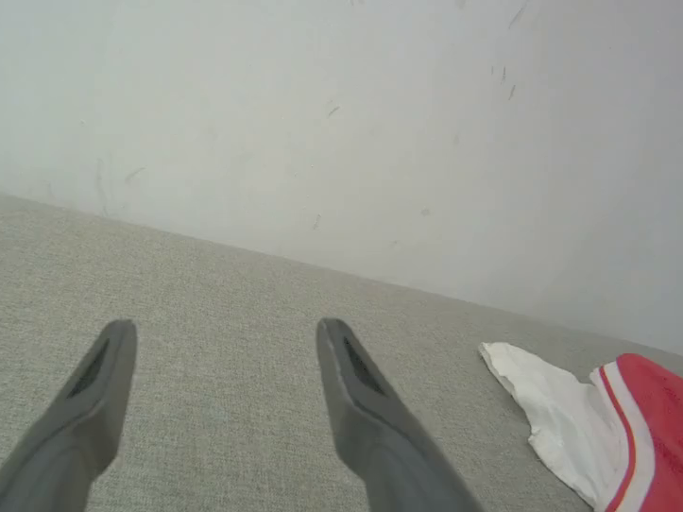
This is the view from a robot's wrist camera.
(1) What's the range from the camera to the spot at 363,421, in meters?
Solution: 0.080 meters
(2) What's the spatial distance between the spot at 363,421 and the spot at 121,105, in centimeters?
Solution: 49.2 centimeters
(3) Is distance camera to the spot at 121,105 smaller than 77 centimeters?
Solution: yes
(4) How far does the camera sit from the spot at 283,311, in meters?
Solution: 0.334 meters
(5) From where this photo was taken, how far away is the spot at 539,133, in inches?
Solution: 23.0 inches
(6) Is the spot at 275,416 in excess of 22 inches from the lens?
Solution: no
